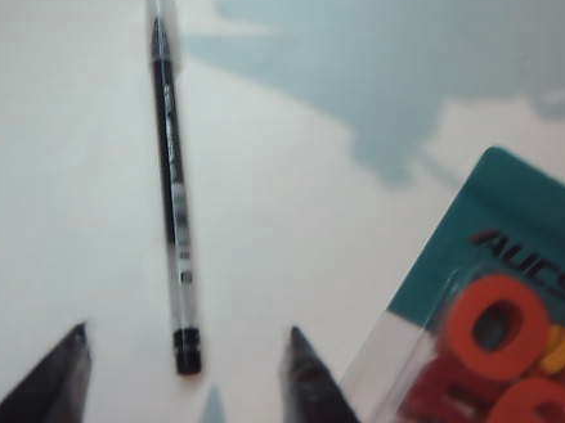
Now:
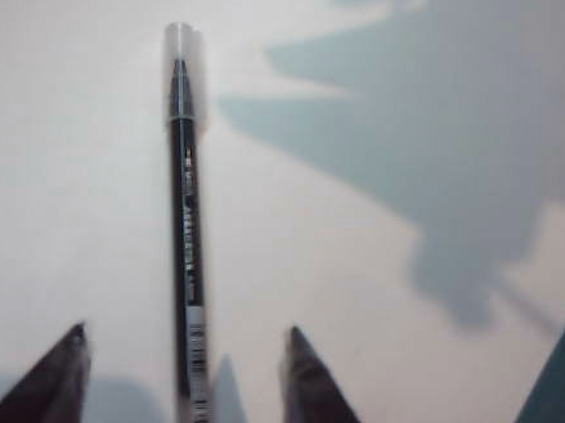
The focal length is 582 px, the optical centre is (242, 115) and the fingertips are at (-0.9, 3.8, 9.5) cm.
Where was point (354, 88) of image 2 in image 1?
[295, 27]
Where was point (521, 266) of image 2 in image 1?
[433, 143]
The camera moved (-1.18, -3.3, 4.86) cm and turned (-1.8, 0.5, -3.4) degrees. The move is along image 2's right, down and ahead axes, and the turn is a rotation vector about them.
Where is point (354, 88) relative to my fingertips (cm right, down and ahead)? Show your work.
In image 1: (295, 27)
Lens distortion: small
Corrected for the turn = (295, 27) rotated by (1.8, -0.5, 3.4) degrees = (296, 11)
Disparity in y = 11 - 88 = -77 px
Pixels from centre = 11 - 115 = -104 px
Depth = (focal length * move down - pixels from centre * move ahead) / disparity = (582 * (-3.3) - (-104) * 4.86) / (-77) = (-1920.6 - (-505.44)) / (-77) = -1415.16 / (-77) = 18.4 cm
Right of the camera = (x - centre x) * depth / focal length = (354 - 242) * 18.4 / 582 = 3.5 cm
Down from the camera = (y - centre y) * depth / focal length = (88 - 115) * 18.4 / 582 = -0.9 cm
Offset = (right, down, depth) - fingertips = (3.5, -0.9, 18.4) - (-0.9, 3.8, 9.5) = (4.4, -4.7, 8.9) cm
Would the fingertips close on that exact spot? no
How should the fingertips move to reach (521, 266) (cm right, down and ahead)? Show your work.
In image 1: (433, 143)
Lens distortion: small
Corrected for the turn = (433, 143) rotated by (1.8, -0.5, 3.4) degrees = (426, 136)
Disparity in y = 136 - 266 = -130 px
Pixels from centre = 136 - 115 = 21 px
Depth = (focal length * move down - pixels from centre * move ahead) / disparity = (582 * (-3.3) - 21 * 4.86) / (-130) = (-1920.6 - 102.06) / (-130) = -2022.66 / (-130) = 15.6 cm
Right of the camera = (x - centre x) * depth / focal length = (521 - 242) * 15.6 / 582 = 7.5 cm
Down from the camera = (y - centre y) * depth / focal length = (266 - 115) * 15.6 / 582 = 4.0 cm
Offset = (right, down, depth) - fingertips = (7.5, 4.0, 15.6) - (-0.9, 3.8, 9.5) = (8.4, 0.2, 6.1) cm
Would the fingertips close on that exact spot? no
